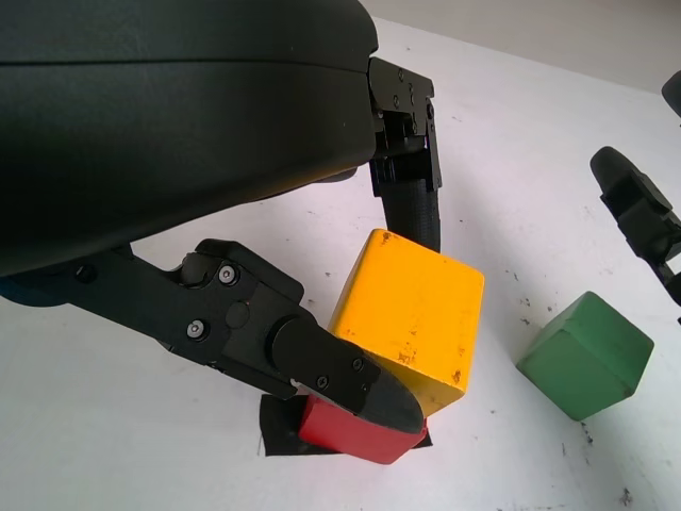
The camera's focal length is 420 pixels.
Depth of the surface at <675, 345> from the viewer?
The surface at <675, 345> sits about 0.309 m away.
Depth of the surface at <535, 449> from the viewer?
The surface at <535, 449> sits about 0.223 m away.
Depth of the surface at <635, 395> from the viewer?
The surface at <635, 395> sits about 0.268 m away.
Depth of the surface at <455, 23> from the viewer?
The surface at <455, 23> sits about 0.538 m away.
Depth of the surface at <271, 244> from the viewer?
The surface at <271, 244> sits about 0.256 m away.
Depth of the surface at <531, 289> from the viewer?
The surface at <531, 289> sits about 0.301 m away.
